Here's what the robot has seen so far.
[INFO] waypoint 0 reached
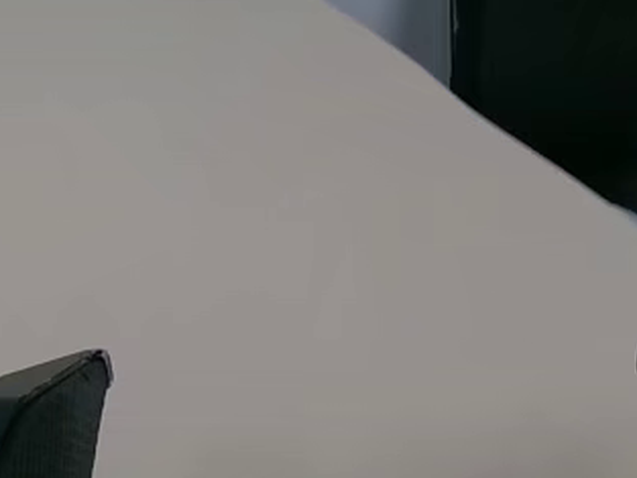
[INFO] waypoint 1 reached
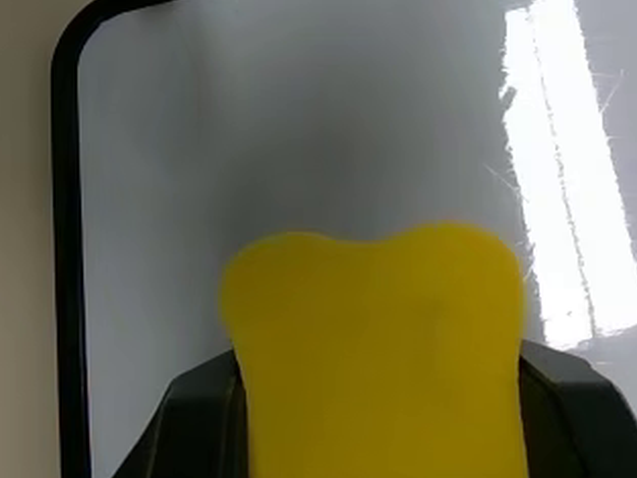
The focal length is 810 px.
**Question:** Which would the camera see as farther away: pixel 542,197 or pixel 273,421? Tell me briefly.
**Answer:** pixel 542,197

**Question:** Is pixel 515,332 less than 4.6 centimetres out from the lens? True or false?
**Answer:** False

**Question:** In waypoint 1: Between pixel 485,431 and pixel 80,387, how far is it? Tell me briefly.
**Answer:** I get 6.3 centimetres.

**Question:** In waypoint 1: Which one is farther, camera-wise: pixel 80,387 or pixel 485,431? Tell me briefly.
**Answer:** Pixel 80,387 is deeper.

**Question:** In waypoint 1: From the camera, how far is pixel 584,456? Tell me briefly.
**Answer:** 7.0 centimetres, roughly.

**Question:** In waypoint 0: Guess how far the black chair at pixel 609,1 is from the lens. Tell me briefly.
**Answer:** 88.2 centimetres or so.

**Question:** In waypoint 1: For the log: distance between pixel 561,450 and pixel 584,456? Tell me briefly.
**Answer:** Roughly 0.4 centimetres in a straight line.

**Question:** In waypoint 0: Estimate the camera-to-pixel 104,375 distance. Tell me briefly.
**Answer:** Around 10.2 centimetres.

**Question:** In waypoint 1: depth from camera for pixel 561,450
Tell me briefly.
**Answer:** The camera is 7.3 centimetres from pixel 561,450.

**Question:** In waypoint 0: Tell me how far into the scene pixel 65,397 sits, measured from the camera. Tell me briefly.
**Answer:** Approximately 8.6 centimetres.

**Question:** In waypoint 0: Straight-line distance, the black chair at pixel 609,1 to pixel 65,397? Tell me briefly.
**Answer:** Looks like 90.5 centimetres.

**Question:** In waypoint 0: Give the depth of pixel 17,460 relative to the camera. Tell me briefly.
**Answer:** The depth is 7.2 centimetres.

